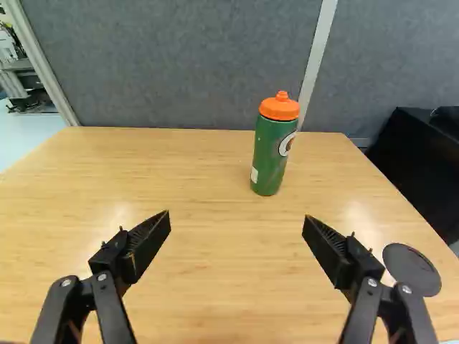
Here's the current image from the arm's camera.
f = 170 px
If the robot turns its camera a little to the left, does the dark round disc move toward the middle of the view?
no
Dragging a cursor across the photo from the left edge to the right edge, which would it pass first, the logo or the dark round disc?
the logo
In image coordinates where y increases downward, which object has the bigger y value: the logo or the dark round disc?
the dark round disc
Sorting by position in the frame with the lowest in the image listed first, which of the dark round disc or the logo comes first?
the dark round disc
